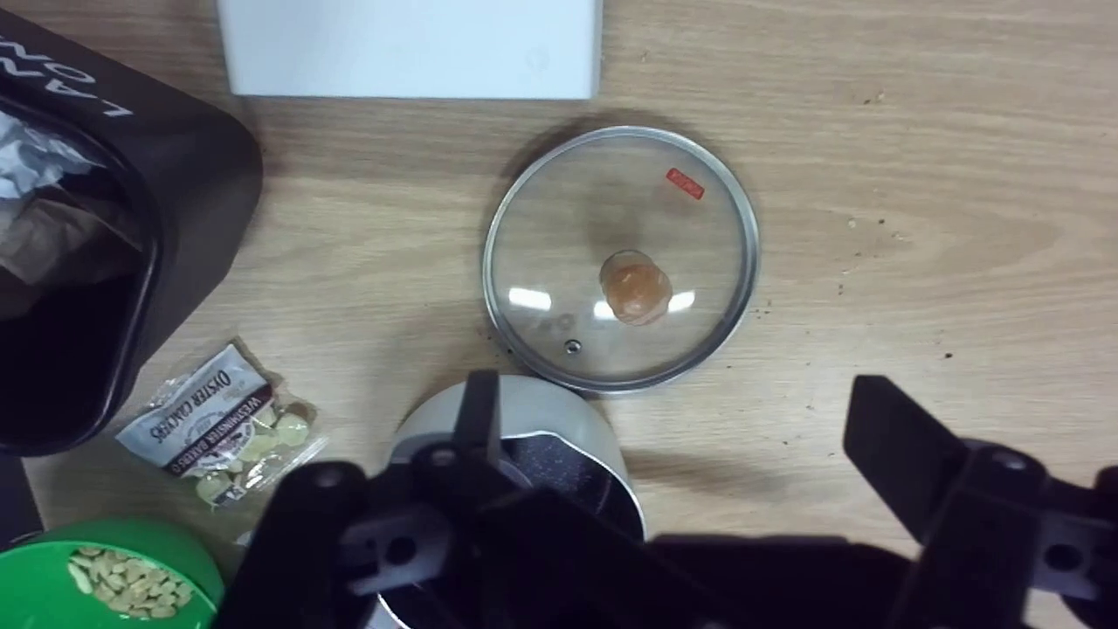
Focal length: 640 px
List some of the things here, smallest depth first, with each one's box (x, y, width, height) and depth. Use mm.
- black trash bin: [0, 10, 263, 446], 232 mm
- crumpled paper: [0, 199, 135, 88], 258 mm
- white box: [217, 0, 385, 100], 295 mm
- glass pot lid: [483, 127, 276, 266], 354 mm
- white pot: [370, 376, 277, 253], 372 mm
- oyster crackers packet: [116, 342, 210, 165], 390 mm

